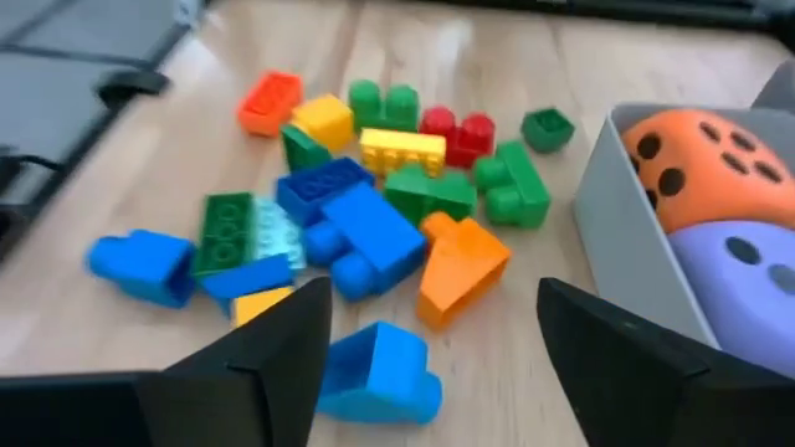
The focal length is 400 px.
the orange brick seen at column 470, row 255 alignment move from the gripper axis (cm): right by 3.2 and down by 4.7
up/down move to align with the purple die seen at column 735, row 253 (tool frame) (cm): down by 2.3
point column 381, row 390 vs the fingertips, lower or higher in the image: lower
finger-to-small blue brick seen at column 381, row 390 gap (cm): 7.6
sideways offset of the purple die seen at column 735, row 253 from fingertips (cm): right by 15.0
